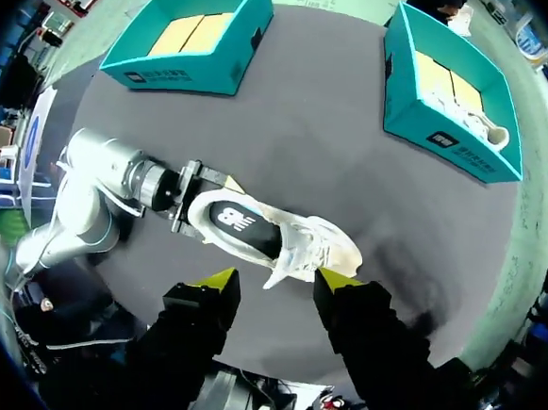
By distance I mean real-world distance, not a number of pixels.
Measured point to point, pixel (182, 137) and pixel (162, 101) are 0.134 m apart.
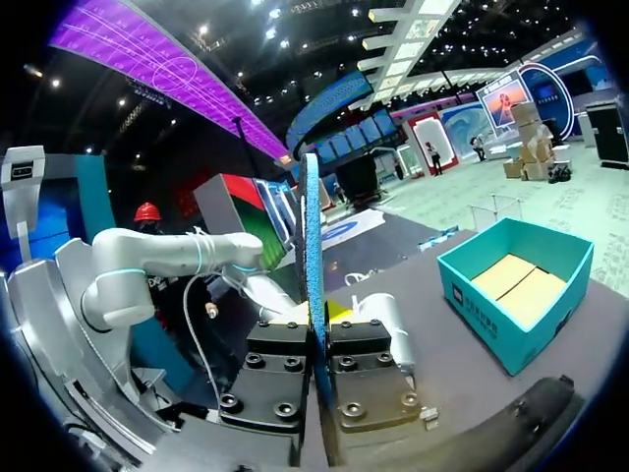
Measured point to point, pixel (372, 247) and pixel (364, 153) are 4.921 m apart.
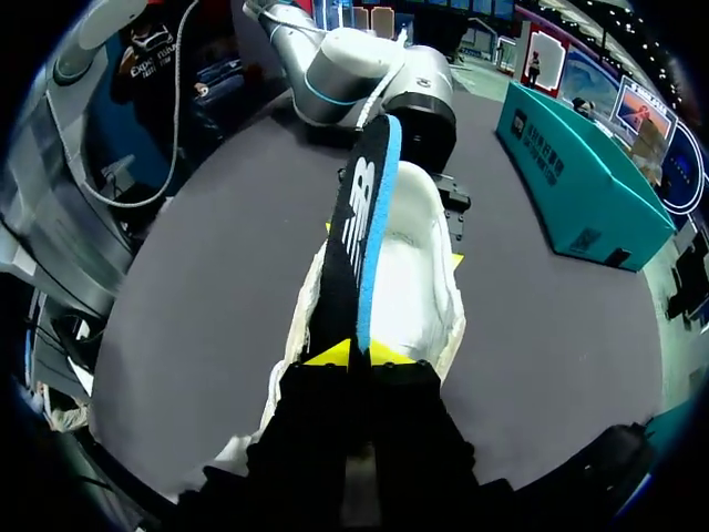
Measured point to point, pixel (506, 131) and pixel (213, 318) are 0.604 m apart.
